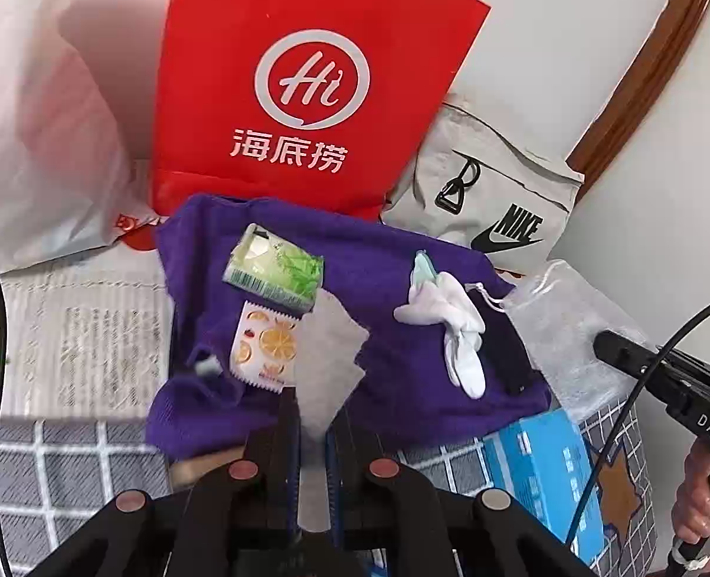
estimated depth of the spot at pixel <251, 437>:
3.5 in.
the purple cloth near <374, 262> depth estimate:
14.5 in.
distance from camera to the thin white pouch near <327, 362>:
4.7 in.
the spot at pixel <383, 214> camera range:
16.4 in.
